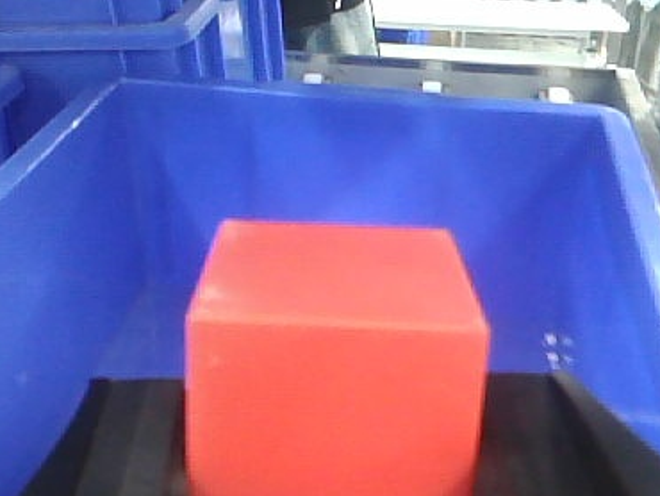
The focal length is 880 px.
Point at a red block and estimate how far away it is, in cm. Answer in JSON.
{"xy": [338, 372], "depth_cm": 10.4}
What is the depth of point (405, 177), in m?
0.61
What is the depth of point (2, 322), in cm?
46.2
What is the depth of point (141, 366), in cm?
59.2
